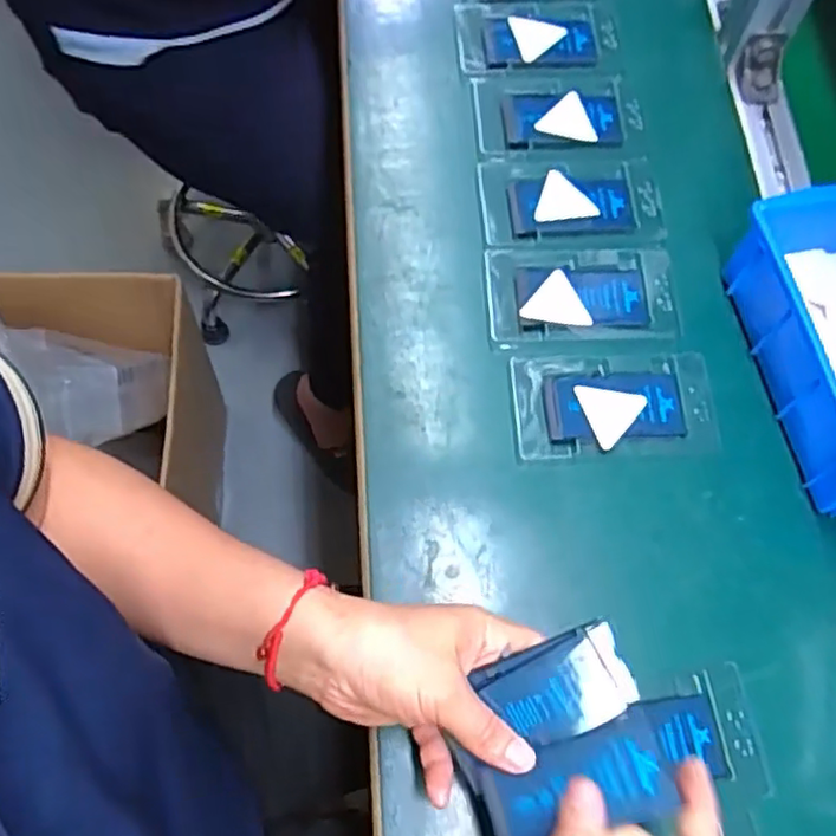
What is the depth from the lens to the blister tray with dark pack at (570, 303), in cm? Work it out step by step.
Edge pixels: (486, 300), (672, 290)
Physical size across the view: about 12.5 cm
Apparent size = sqrt((672 - 486)^2 + (300 - 290)^2) = 186 px
Focal length: about 760 px
Depth = focal length * physical size / apparent size = 760 * 12.5 / 186 = 51.1 cm
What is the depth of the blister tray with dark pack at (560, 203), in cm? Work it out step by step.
Edge pixels: (481, 205), (659, 196)
Physical size across the view: about 12.7 cm
Apparent size = sqrt((659 - 481)^2 + (205 - 196)^2) = 178 px
Depth = focal length * physical size / apparent size = 760 * 12.7 / 178 = 54.2 cm
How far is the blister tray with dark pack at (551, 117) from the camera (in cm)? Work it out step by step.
Edge pixels: (475, 117), (625, 117)
Physical size across the view: about 11.2 cm
Apparent size = 625 - 475 = 150 px
Depth = focal length * physical size / apparent size = 760 * 11.2 / 150 = 56.7 cm
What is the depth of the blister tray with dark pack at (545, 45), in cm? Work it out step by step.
Edge pixels: (457, 42), (615, 42)
Physical size across the view: about 12.4 cm
Apparent size = 615 - 457 = 158 px
Depth = focal length * physical size / apparent size = 760 * 12.4 / 158 = 59.6 cm
